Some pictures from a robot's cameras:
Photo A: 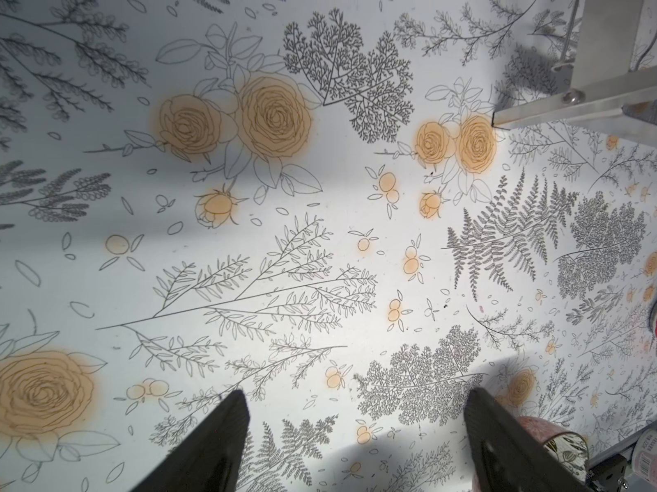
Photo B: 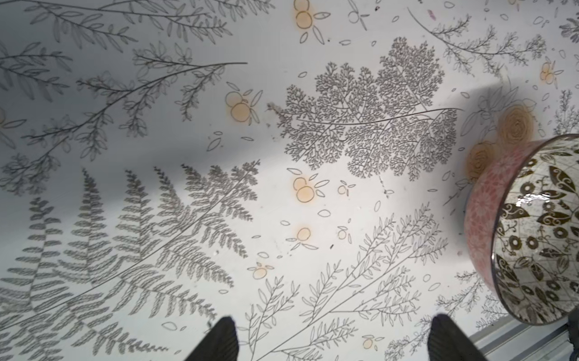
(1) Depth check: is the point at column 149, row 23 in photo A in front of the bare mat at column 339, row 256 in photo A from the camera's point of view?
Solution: yes
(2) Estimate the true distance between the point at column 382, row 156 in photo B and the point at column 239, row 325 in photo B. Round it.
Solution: around 0.13 m
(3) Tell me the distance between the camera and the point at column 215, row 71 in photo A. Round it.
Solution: around 0.14 m
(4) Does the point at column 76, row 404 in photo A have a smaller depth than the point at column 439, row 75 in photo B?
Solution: yes
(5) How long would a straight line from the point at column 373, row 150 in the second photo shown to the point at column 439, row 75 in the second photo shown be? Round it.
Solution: around 0.07 m
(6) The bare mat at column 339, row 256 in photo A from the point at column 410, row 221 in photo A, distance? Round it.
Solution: around 0.06 m
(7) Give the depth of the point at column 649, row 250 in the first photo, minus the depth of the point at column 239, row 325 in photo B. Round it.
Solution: 0.11 m
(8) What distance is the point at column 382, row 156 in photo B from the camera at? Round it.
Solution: around 0.20 m
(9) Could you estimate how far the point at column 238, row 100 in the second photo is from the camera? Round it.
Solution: around 0.17 m
